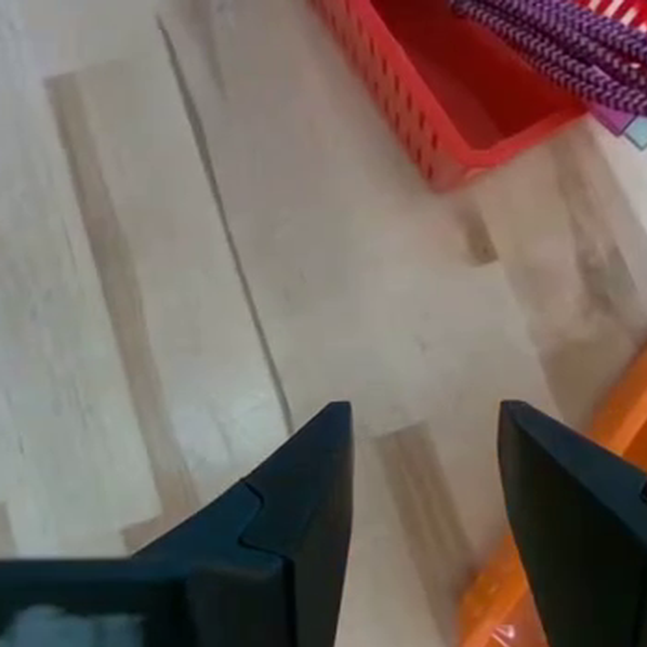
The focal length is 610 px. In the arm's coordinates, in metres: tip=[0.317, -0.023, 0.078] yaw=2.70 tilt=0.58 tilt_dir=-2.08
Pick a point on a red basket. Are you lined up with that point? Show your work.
Red basket: pixel (473, 108)
Spot straight below the gripper: (402, 449)
Gap right in the image: about 0.026 m
Gap up in the image: about 0.121 m
Image right, in the arm's axes = (cos(yaw), sin(yaw)) = (cos(2.70), sin(2.70)) = (-0.904, 0.427)
Image up, in the arm's axes = (-sin(yaw), cos(yaw)) = (-0.427, -0.904)
Move = gap right * image right + gap up * image up = 0.026 * (-0.904, 0.427) + 0.121 * (-0.427, -0.904) = (-0.075, -0.098) m
New position = tip + move = (0.317, -0.023) + (-0.075, -0.098) = (0.242, -0.121) m
Distance to move = sqrt((-0.075)^2 + (-0.098)^2) = 0.123 m
Lined up (within 0.02 m)? 0.123 >= 0.02, so no
